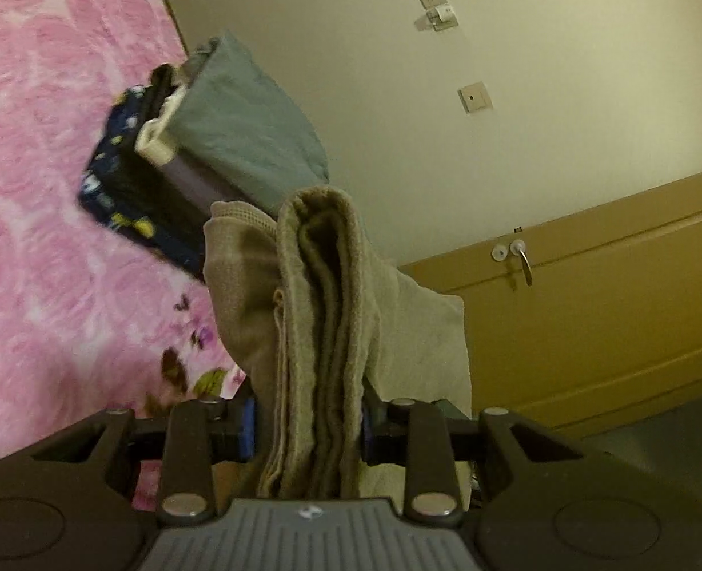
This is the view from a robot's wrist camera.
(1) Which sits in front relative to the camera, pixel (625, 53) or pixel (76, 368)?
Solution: pixel (76, 368)
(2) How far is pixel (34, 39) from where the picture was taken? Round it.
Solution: 15 inches
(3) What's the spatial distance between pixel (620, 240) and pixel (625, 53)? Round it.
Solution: 25 inches
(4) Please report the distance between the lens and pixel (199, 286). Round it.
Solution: 23 inches
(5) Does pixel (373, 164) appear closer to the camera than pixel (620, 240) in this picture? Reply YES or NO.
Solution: NO
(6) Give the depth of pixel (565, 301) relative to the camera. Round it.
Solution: 51 inches
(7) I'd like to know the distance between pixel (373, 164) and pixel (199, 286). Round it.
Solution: 39 inches
